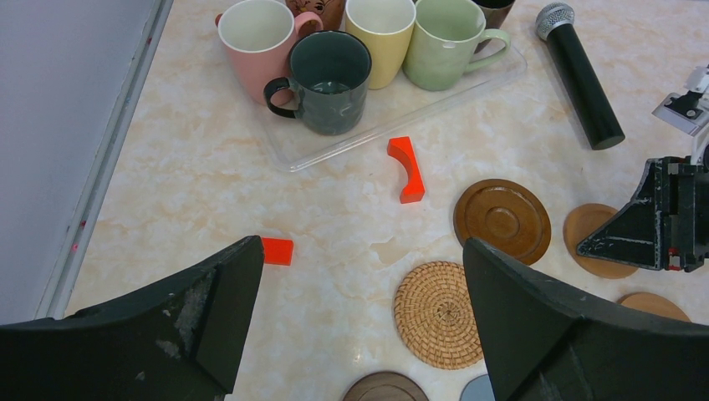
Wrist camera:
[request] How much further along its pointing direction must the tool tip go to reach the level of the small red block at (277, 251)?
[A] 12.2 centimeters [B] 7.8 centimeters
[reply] [A]
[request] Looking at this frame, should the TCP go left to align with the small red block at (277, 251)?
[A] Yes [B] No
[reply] [A]
